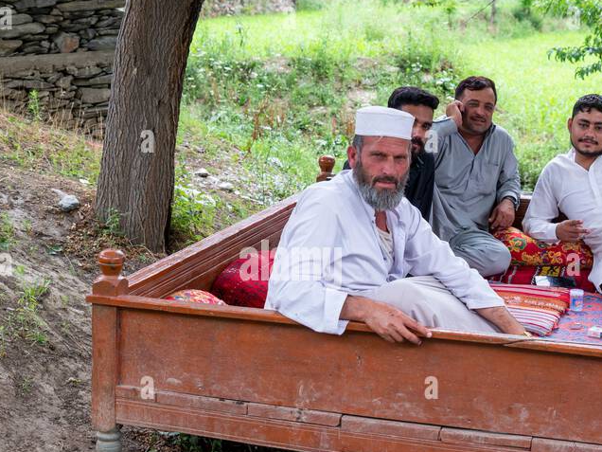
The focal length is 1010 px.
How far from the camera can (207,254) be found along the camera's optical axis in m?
5.32

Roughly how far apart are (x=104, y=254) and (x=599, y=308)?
9.55 feet

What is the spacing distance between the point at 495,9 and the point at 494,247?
1915cm

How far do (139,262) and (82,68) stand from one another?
11.8ft

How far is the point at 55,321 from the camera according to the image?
575 centimetres

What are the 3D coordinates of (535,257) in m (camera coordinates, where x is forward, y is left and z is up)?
(6.29, -1.45, -0.20)

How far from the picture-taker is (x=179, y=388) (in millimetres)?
4331

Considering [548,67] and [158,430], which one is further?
[548,67]

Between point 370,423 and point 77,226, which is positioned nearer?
point 370,423

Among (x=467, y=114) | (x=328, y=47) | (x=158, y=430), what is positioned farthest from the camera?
(x=328, y=47)

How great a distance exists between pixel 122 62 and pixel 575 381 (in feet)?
12.9

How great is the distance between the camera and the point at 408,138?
15.0 ft

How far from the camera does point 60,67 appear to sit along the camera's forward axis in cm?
947

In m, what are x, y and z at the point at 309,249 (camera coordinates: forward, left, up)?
(4.28, -0.04, -0.10)

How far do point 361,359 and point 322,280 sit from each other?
1.20 feet

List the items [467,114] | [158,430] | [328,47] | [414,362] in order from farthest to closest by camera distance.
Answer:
[328,47] → [467,114] → [158,430] → [414,362]

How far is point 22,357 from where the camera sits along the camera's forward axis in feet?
17.4

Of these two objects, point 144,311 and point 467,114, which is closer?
point 144,311

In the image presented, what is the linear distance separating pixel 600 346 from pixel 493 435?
55 cm

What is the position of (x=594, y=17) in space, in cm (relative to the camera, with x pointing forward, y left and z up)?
(1038, -295, 208)

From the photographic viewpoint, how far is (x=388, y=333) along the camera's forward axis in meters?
3.91

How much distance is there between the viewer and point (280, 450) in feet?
17.7

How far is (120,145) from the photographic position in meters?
6.68
